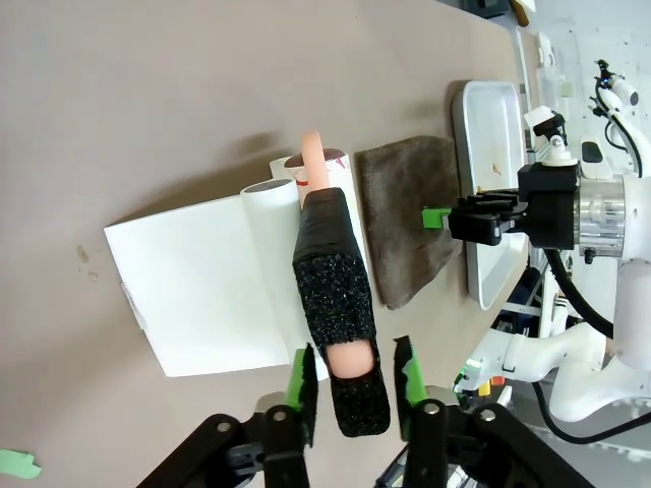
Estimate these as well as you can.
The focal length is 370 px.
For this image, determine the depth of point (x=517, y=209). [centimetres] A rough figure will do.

34 cm

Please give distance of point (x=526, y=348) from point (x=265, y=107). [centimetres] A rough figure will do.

82 cm

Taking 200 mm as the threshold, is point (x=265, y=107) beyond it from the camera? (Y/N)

Y

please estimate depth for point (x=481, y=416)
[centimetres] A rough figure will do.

9 cm

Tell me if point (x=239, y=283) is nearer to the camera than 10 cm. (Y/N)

N

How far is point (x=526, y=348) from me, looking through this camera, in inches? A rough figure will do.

31 in

